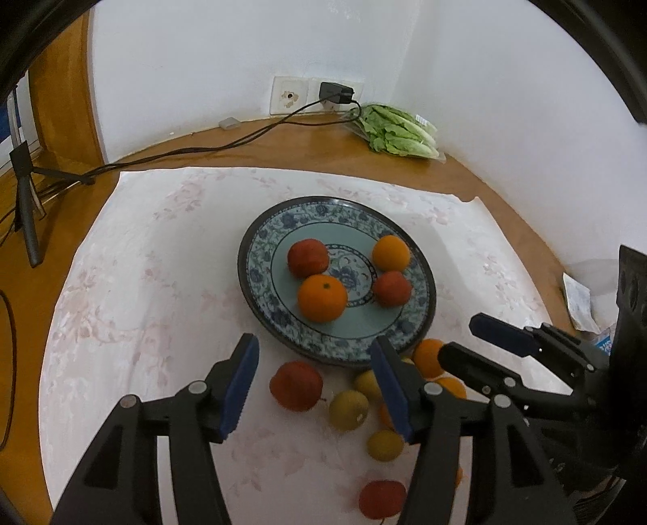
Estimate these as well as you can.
- In the actual world, the red apple seen at (295, 386) is how far from the blue patterned plate seen at (263, 257) (mm)?
- 111 mm
- does the camera sit more than 200 mm from the red apple seen at (295, 386)
- No
- Estimate the distance between the camera and the blue patterned plate seen at (263, 257). Use mm.
- 205 mm
- Estimate, in the real 3D scene, the distance from the point at (426, 289) to the point at (368, 302). Use mm.
- 59 mm
